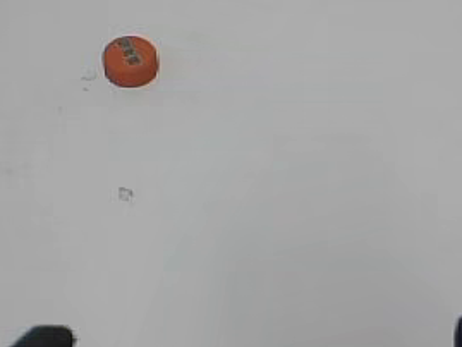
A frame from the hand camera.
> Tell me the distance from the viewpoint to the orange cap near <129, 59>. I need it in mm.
447 millimeters.
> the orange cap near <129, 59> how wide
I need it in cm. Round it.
3 centimeters.
